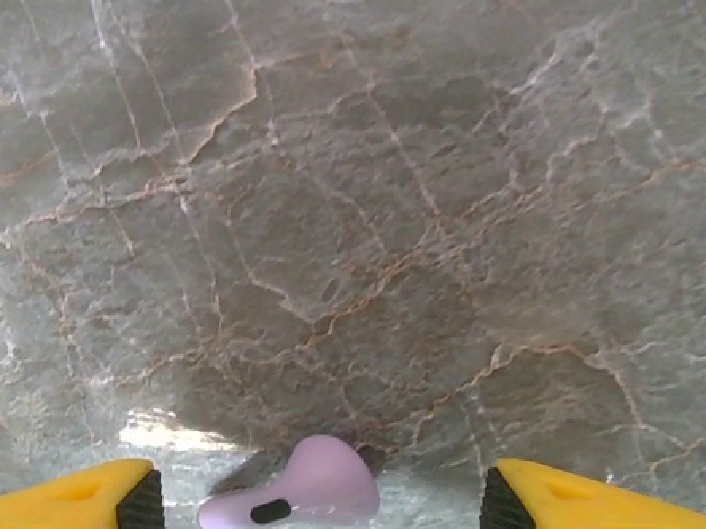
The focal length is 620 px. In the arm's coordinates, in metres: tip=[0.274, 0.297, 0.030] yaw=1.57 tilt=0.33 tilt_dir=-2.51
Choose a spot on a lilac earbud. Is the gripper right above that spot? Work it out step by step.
Lilac earbud: at (325, 485)
Going straight down, the gripper lands at: (326, 476)
Gap right in the picture ~ -0.001 m
Gap up in the picture ~ -0.001 m
Picture right, in the arm's axes = (cos(yaw), sin(yaw)) = (cos(1.57), sin(1.57)) = (0.001, 1.000)
Picture up, in the arm's axes = (-sin(yaw), cos(yaw)) = (-1.000, 0.001)
Move = gap right * picture right + gap up * picture up = -0.001 * (0.001, 1.000) + (-0.001) * (-1.000, 0.001) = (0.001, -0.001) m
New position = tip + move = (0.274, 0.297) + (0.001, -0.001) = (0.275, 0.296) m
Distance to move = sqrt(0.001**2 + (-0.001)**2) = 0.001 m
Lined up (within 0.02 m)? 0.001 < 0.02, so yes
